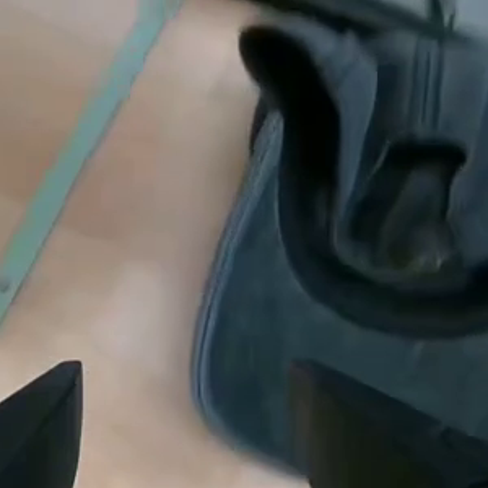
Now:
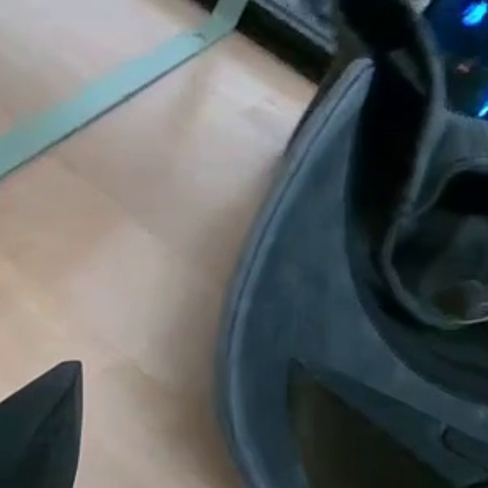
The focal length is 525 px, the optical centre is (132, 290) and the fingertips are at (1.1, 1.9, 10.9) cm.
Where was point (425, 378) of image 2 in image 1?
[372, 330]
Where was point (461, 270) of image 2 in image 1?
[412, 216]
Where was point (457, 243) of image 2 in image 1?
[405, 195]
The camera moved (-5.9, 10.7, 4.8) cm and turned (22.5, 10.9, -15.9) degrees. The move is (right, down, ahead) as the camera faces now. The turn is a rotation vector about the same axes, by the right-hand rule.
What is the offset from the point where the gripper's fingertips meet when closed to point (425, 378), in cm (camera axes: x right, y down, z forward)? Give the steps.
Match in image 1: (372, 330)
Lens distortion: small
With the camera's turn undone = (372, 330) rotated by (-22.5, -10.9, 15.9) degrees = (233, 602)
Parallax in y = 602 − 378 = 224 px
Pixels from centre = 602 − 290 = 312 px
Depth = (focal length × move down − pixels from centre × move ahead) ÷ parallax = (525 × 10.7 − 312 × 4.8) ÷ 224 = (5617.5 − 1497.6) ÷ 224 = 4119.9 ÷ 224 = 18.4 cm
Right of the camera = (x − centre x) × depth ÷ focal length = (425 − 132) × 18.4 ÷ 525 = 10.3 cm
Down from the camera = (y − centre y) × depth ÷ focal length = (378 − 290) × 18.4 ÷ 525 = 3.1 cm
From the fingertips = (right, down, depth) − fingertips = (10.3, 3.1, 18.4) − (1.1, 1.9, 10.9) = (9.2, 1.2, 7.5) cm
Between the fingers? no
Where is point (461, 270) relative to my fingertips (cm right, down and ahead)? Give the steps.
Match in image 1: (412, 216)
Lens distortion: small
With the camera's turn undone = (412, 216) rotated by (-22.5, -10.9, 15.9) degrees = (285, 486)
Parallax in y = 486 − 270 = 216 px
Pixels from centre = 486 − 290 = 196 px
Depth = (focal length × move down − pixels from centre × move ahead) ÷ parallax = (525 × 10.7 − 196 × 4.8) ÷ 216 = (5617.5 − 940.8) ÷ 216 = 4676.7 ÷ 216 = 21.7 cm
Right of the camera = (x − centre x) × depth ÷ focal length = (461 − 132) × 21.7 ÷ 525 = 13.6 cm
Down from the camera = (y − centre y) × depth ÷ focal length = (270 − 290) × 21.7 ÷ 525 = -0.8 cm
From the fingertips = (right, down, depth) − fingertips = (13.6, -0.8, 21.7) − (1.1, 1.9, 10.9) = (12.5, -2.7, 10.8) cm
Between the fingers? no
